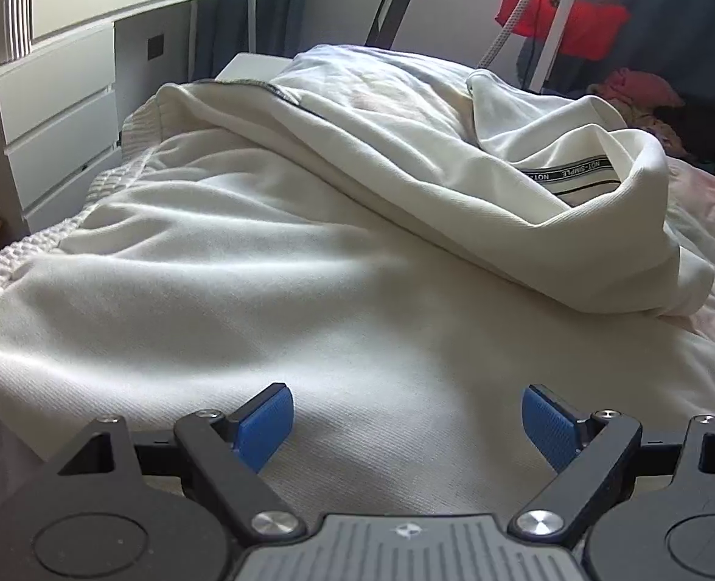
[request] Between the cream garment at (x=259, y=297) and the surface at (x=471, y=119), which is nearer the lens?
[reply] cream garment at (x=259, y=297)
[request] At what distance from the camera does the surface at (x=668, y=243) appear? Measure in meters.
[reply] 0.264
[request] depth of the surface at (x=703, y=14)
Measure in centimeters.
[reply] 101.7
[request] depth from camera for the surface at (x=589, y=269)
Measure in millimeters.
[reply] 258
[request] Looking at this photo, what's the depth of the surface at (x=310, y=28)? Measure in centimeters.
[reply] 168.8
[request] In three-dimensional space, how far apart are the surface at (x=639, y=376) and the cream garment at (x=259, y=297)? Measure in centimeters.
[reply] 23.5
